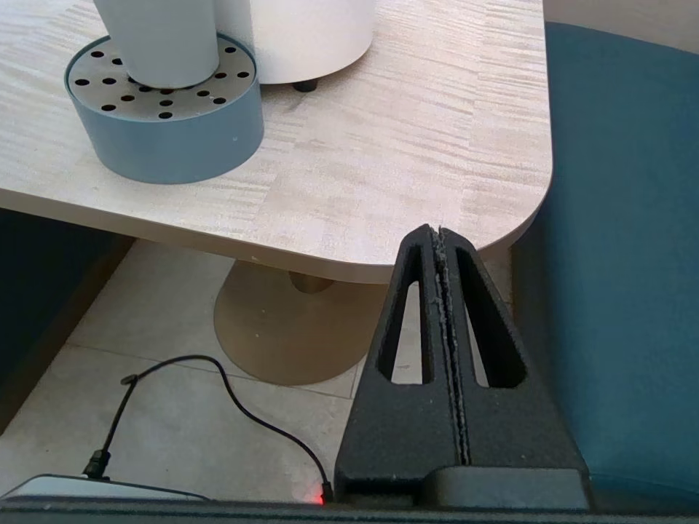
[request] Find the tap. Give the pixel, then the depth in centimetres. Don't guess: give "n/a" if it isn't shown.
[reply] n/a
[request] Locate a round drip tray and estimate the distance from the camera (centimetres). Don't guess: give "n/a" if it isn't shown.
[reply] (168,137), 29 centimetres
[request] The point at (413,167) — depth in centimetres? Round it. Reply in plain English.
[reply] The camera's distance to the point at (413,167) comes out to 32 centimetres.
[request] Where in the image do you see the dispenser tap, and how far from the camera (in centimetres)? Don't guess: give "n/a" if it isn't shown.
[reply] n/a
